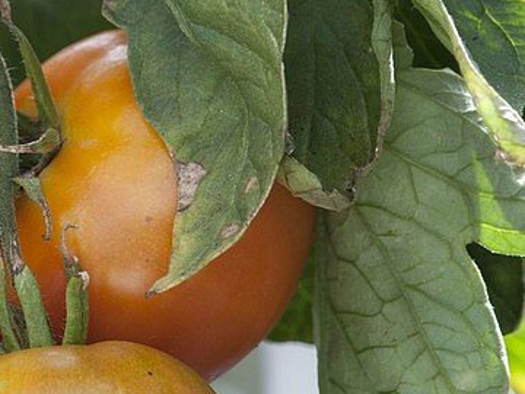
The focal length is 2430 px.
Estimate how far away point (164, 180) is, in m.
0.516
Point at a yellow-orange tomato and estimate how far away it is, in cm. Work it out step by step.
Pixel: (140, 225)
Endpoints: (18, 102), (258, 340)
Span in pixels = √((258 − 18)² + (340 − 102)²) = 338 px
Real span ≈ 7.3 cm
Distance = focal length × real span / span in pixels = 2430 × 7.3 / 338 = 52.5 cm
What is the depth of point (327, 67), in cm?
52.9
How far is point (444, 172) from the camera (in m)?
0.520
